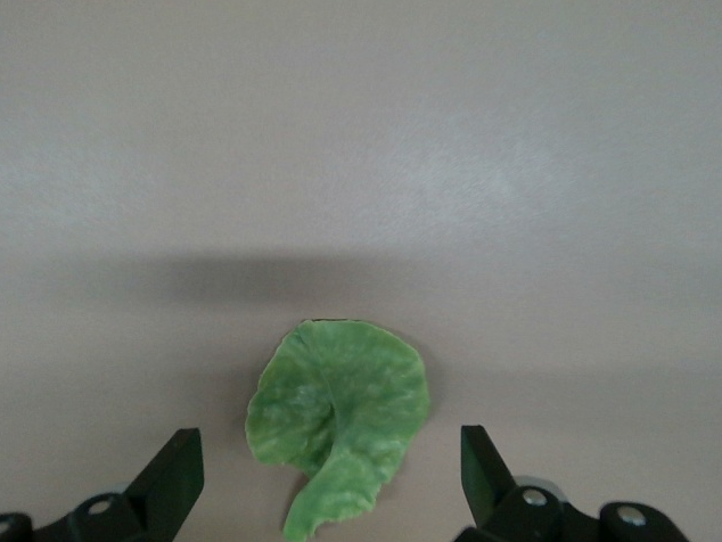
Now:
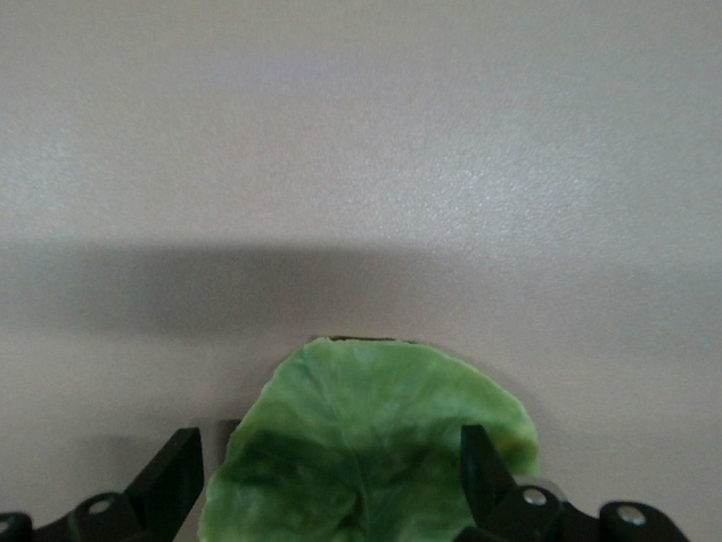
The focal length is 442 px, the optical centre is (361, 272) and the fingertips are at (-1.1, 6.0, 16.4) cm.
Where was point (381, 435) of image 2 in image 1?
[342, 372]
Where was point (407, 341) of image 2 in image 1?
[353, 320]
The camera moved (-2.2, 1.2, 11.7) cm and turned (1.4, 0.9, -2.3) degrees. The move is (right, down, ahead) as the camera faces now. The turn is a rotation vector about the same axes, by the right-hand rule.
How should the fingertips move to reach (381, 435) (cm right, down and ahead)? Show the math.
Match in image 1: (342, 372)
Lens distortion: small
Without the rotation = (342, 372) rotated by (-1.4, -0.9, 2.3) degrees = (331, 383)
Shift in y = 383 - 435 = -52 px
Pixels from centre = 383 - 272 = 111 px
Depth = (focal length * move down - pixels from centre * move ahead) / shift = (442 * 1.2 - 111 * 11.7) / (-52) = (530.4 - 1298.7) / (-52) = -768.3 / (-52) = 14.8 cm
Right of the camera = (x - centre x) * depth / focal length = (381 - 361) * 14.8 / 442 = 0.7 cm
Down from the camera = (y - centre y) * depth / focal length = (435 - 272) * 14.8 / 442 = 5.5 cm
From the fingertips = (right, down, depth) - fingertips = (0.7, 5.5, 14.8) - (-1.1, 6.0, 16.4) = (1.8, -0.5, -1.6) cm
Between the fingers? yes
